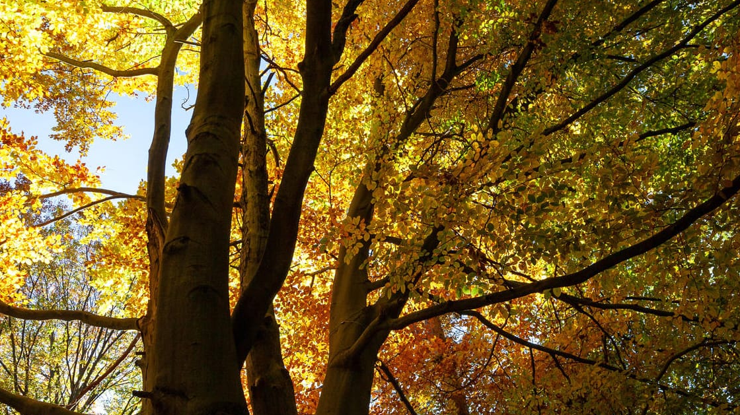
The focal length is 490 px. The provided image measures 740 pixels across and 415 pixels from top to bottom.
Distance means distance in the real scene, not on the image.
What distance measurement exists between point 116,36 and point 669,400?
8105mm

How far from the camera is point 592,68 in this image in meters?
4.97

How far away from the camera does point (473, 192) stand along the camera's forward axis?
3.34 metres

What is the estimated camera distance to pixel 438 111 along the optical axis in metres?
6.48

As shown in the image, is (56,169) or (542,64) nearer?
(542,64)

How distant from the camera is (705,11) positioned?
5827 millimetres

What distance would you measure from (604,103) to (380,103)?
9.12ft

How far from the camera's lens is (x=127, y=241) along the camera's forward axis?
6619 millimetres

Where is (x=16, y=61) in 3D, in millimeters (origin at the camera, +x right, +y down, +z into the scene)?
(-4184, -1718, 5775)

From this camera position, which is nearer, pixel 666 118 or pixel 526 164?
pixel 526 164

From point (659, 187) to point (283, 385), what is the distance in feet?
16.1

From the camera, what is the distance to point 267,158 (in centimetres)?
754

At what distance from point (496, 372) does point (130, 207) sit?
683 cm

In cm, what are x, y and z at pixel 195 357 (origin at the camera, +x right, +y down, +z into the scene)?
(-71, 62, 194)

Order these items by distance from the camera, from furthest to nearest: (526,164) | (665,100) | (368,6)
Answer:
1. (368,6)
2. (665,100)
3. (526,164)

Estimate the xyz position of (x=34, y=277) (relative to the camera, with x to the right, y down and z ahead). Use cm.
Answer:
(-879, 185, 1244)

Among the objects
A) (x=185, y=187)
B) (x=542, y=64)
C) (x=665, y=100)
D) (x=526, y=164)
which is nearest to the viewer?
(x=185, y=187)

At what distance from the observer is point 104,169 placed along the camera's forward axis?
7037mm

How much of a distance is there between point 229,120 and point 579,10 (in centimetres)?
382

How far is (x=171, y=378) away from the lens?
6.23 feet

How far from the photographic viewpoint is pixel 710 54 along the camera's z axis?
2958 millimetres

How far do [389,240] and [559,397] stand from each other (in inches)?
117

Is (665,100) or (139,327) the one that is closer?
(139,327)
